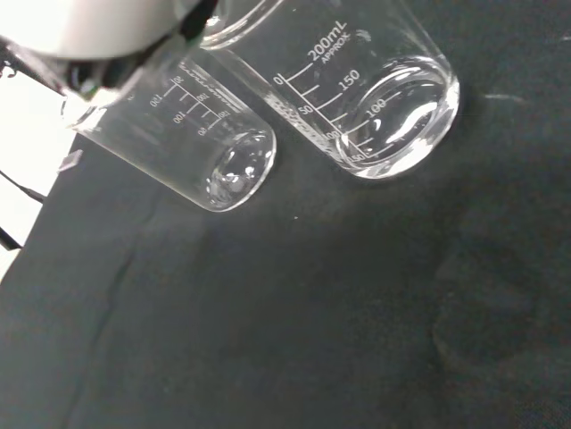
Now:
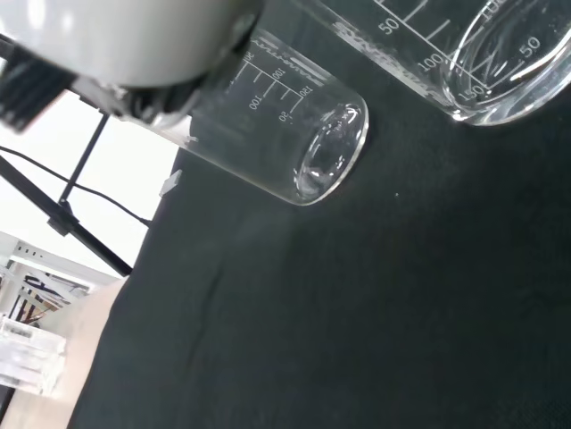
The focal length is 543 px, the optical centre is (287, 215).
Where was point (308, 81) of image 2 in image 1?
[227, 107]
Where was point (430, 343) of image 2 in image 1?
[313, 332]
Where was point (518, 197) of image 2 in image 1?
[380, 235]
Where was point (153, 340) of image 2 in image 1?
[54, 314]
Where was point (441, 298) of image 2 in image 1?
[323, 301]
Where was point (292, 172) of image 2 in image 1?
[205, 181]
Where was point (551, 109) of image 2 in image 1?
[407, 175]
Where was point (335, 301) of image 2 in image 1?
[241, 295]
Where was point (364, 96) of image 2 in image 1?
[273, 128]
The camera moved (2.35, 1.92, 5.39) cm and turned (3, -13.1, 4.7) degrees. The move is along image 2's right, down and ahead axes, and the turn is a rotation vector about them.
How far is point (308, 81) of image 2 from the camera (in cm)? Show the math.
Same point in image 1: (227, 107)
Lens distortion: small
Without the rotation = (227, 107) rotated by (-3, 13.1, -4.7) degrees = (344, 137)
Parallax in y = 137 - 81 = 56 px
Pixels from centre = 137 - 215 = -78 px
Depth = (focal length * move down - pixels from centre * move ahead) / parallax = (543 * 1.92 - (-78) * 5.39) / 56 = (1042.56 - (-420.42)) / 56 = 1462.98 / 56 = 26.1 cm
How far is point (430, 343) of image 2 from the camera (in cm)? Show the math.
Same point in image 1: (313, 332)
Lens distortion: small
Without the rotation = (313, 332) rotated by (-3, 13.1, -4.7) degrees = (454, 360)
Parallax in x = 454 - 430 = 24 px
Pixels from centre = 454 - 287 = 167 px
Depth = (focal length * move right - pixels from centre * move ahead) / parallax = (543 * 2.35 - 167 * 5.39) / 24 = (1276.05 - 900.13) / 24 = 375.92 / 24 = 15.7 cm
